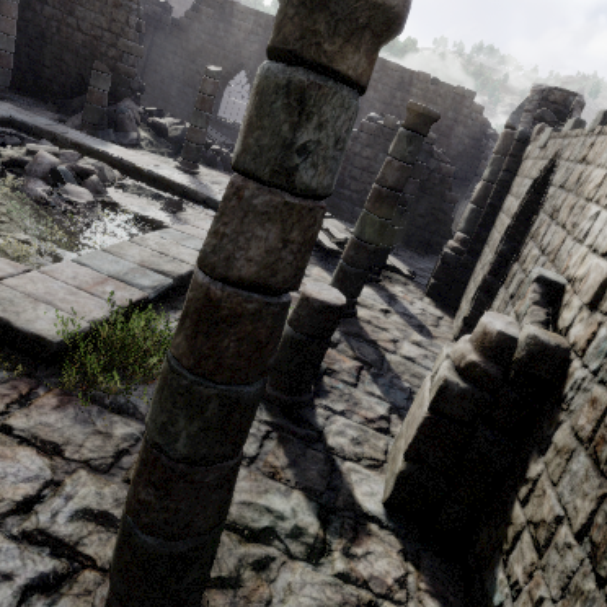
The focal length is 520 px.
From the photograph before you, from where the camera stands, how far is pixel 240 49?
28.0m

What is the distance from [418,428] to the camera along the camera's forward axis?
511 cm

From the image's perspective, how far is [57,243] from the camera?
9131 mm

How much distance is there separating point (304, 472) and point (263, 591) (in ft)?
5.10

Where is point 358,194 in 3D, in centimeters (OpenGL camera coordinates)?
(206, 397, -1890)

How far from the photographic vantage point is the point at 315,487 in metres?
5.40

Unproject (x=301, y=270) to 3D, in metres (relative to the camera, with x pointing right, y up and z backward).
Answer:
(0.00, 0.17, -2.62)

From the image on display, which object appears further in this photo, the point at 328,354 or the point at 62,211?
the point at 62,211

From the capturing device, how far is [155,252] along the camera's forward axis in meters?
8.73

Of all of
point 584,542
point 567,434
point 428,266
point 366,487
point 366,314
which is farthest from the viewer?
point 428,266

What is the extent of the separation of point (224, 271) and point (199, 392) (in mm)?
634

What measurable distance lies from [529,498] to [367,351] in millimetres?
4878

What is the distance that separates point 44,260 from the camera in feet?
27.3

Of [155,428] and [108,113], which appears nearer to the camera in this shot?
[155,428]

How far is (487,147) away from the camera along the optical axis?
24910 mm

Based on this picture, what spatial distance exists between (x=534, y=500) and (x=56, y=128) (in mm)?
15710

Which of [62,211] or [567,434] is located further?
[62,211]

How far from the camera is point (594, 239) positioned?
198 inches

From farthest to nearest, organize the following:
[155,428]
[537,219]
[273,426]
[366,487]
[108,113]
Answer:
1. [108,113]
2. [537,219]
3. [273,426]
4. [366,487]
5. [155,428]

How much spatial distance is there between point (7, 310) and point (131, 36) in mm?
17126

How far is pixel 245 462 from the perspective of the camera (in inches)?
213

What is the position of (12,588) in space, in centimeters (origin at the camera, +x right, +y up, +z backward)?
(-185, -184, -361)

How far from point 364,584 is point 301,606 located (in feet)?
2.14
